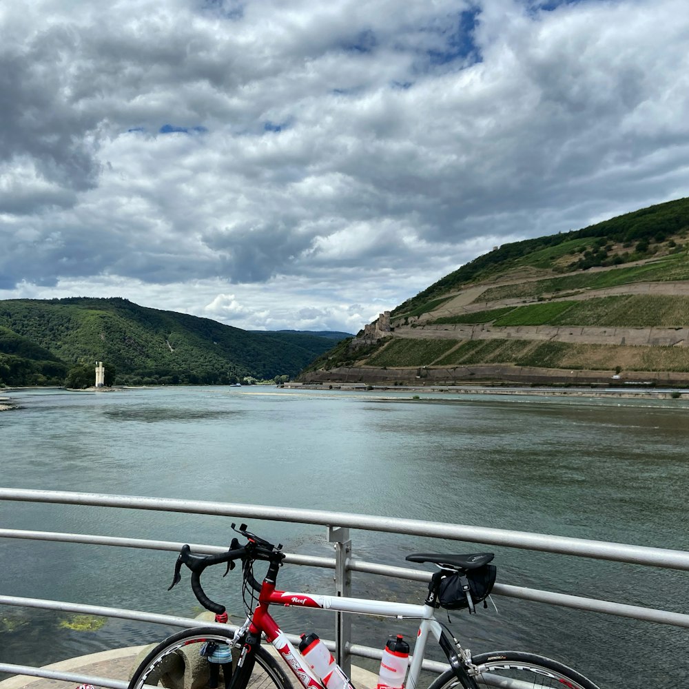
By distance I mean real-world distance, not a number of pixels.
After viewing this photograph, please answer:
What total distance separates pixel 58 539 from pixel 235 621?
4057mm

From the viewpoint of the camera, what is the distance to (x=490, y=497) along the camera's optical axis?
17594 millimetres

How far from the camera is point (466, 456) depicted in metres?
26.7

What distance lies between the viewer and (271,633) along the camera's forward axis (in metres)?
2.48

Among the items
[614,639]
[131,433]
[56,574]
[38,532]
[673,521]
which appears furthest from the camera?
[131,433]

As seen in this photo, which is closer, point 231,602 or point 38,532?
point 38,532

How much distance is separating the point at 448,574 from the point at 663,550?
2.64 ft

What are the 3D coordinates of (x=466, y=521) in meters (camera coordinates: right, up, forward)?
(2.99, -4.36, 14.72)

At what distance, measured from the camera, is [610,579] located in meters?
10.4

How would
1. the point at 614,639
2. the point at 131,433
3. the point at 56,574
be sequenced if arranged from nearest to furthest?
the point at 614,639
the point at 56,574
the point at 131,433

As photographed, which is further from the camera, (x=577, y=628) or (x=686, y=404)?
(x=686, y=404)

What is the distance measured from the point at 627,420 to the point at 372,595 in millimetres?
42224

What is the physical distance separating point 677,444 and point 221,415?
125 feet

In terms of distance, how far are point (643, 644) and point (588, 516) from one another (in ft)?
24.5

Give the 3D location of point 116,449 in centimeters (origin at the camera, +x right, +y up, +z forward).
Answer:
(-1130, -520, 2962)

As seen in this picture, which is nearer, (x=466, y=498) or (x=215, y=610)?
(x=215, y=610)

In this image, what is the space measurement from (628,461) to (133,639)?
2258 cm

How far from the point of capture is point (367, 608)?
2373mm

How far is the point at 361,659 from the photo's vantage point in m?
6.22

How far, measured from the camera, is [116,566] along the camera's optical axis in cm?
1106

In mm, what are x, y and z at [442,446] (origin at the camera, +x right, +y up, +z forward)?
(4999, -5210, 30484)

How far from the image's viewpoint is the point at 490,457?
86.1 ft

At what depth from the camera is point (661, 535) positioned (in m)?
13.1
